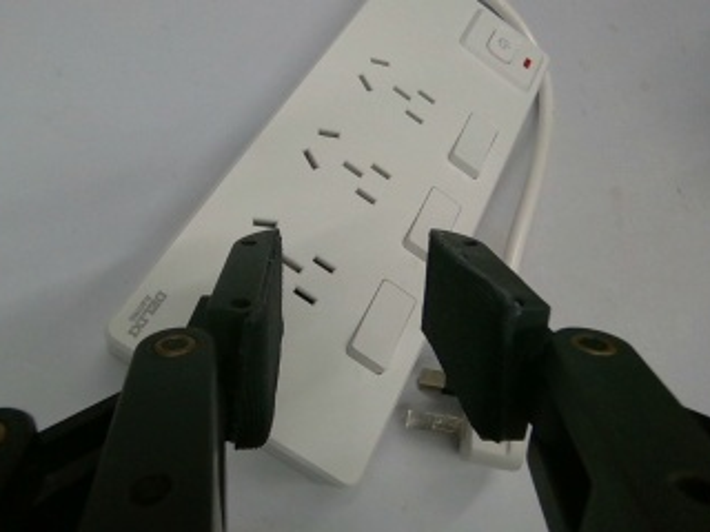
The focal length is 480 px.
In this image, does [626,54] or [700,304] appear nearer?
[700,304]

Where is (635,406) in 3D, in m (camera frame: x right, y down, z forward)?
(0.036, 0.018, 0.064)

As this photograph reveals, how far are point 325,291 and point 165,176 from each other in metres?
0.07

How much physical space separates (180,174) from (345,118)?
6.4cm

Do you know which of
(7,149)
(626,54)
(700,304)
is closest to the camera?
(7,149)

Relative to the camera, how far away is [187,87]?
0.613 ft

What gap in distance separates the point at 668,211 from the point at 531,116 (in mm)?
95

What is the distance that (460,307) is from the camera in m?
0.09

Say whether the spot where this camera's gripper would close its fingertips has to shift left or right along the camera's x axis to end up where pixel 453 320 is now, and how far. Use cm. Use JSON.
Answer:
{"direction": "right", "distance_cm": 1.7}

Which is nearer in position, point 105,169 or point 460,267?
point 460,267

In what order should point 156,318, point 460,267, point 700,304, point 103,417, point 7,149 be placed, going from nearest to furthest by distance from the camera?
point 103,417 → point 460,267 → point 156,318 → point 7,149 → point 700,304

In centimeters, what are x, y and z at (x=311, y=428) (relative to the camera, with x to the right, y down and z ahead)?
(-1.3, 4.8, 14.0)

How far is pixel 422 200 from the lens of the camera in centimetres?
18.0

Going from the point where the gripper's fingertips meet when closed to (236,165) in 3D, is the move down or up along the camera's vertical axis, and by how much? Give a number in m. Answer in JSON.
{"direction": "up", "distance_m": 0.035}

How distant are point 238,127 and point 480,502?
17.0 centimetres

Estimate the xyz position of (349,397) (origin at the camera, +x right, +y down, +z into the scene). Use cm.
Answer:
(-0.2, 4.0, 14.7)

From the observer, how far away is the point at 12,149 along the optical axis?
15.5 cm

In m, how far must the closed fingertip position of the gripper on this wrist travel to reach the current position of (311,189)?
0.06

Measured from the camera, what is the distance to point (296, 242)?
156 mm

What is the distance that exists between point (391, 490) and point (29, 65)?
200mm

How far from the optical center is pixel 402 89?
0.19m

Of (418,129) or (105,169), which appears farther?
(418,129)

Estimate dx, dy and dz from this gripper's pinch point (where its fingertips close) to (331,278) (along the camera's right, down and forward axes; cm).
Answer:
(-1.0, 0.2, 4.5)

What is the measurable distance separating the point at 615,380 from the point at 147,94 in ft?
0.59

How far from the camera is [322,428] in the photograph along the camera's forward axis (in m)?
0.14

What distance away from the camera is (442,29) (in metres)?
0.21

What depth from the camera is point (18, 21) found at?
0.17 meters
